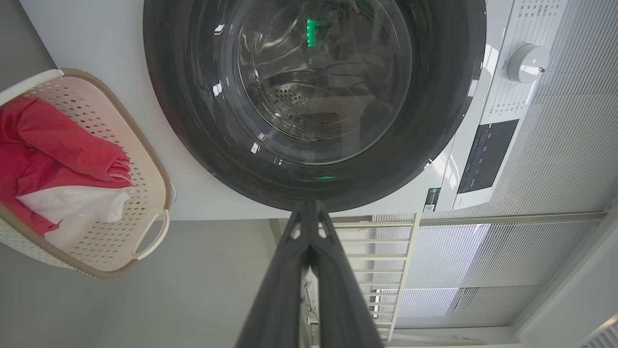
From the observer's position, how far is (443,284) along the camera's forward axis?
1622 millimetres

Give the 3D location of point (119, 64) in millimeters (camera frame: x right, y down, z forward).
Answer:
(-300, -164, 361)

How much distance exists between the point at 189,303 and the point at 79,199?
22.52 inches

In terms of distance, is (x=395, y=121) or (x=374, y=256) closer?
(x=395, y=121)

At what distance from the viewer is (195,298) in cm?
76.4

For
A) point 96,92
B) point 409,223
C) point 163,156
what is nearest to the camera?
point 96,92

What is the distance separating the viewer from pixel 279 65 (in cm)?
38.6

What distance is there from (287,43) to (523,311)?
8.311 ft

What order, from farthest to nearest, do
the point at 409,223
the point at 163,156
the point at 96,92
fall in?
the point at 409,223 > the point at 163,156 > the point at 96,92

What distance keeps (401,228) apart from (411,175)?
1.094m

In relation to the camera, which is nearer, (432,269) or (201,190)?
(201,190)

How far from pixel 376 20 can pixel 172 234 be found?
722 millimetres

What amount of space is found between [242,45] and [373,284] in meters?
1.595

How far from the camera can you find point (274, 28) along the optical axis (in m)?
0.361

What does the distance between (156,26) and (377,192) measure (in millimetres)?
420

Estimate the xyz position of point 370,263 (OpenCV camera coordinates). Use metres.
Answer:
(0.389, 0.608, 1.501)

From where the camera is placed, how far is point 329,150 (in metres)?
0.435

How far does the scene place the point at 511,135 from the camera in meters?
0.416

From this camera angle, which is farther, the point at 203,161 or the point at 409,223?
the point at 409,223

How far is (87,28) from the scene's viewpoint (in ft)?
1.096

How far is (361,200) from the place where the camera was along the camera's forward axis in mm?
434

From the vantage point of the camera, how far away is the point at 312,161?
0.436 metres

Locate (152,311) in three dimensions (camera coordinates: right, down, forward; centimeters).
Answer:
(-39.0, 35.6, 57.0)
